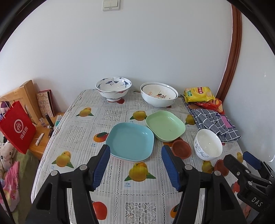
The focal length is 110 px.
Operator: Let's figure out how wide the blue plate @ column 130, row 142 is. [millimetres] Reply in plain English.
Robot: The width of the blue plate @ column 130, row 142 is 146 millimetres.
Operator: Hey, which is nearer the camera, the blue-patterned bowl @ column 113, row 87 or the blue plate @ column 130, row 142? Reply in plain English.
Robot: Looking at the blue-patterned bowl @ column 113, row 87 and the blue plate @ column 130, row 142, the camera sits closer to the blue plate.
